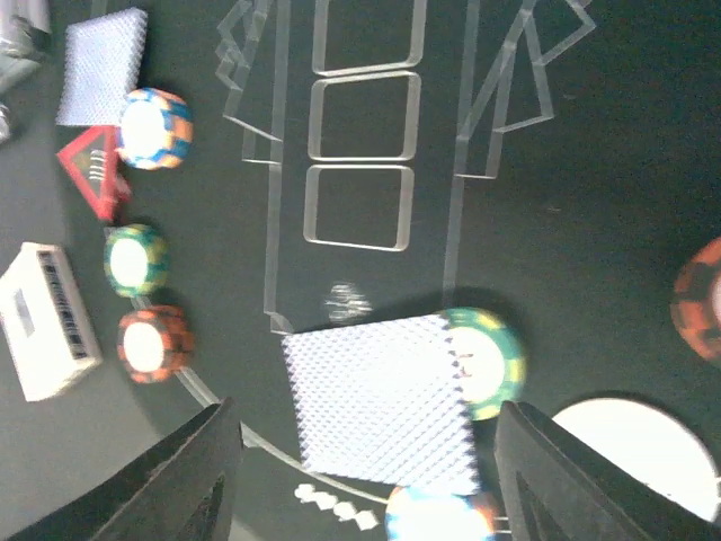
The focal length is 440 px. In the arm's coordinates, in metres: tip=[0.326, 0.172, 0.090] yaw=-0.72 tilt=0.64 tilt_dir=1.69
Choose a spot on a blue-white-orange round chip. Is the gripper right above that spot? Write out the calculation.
Blue-white-orange round chip: pixel (156, 124)
Going straight down, the gripper lands at: (462, 358)
Offset right in the picture ≈ -0.155 m
Offset up in the picture ≈ 0.102 m
Picture right, in the arm's axes = (cos(yaw), sin(yaw)) = (cos(-0.72), sin(-0.72)) = (0.752, -0.659)
Picture up, in the arm's axes = (-sin(yaw), cos(yaw)) = (0.659, 0.752)
Move = offset right × picture right + offset up × picture up = -0.155 × (0.752, -0.659) + 0.102 × (0.659, 0.752) = (-0.049, 0.179) m
Target = tip + move = (0.326, 0.172) + (-0.049, 0.179) = (0.277, 0.351) m
Distance to move = √((-0.049)² + 0.179²) = 0.186 m
Lined up (within 0.02 m)? 0.186 ≥ 0.02, so no
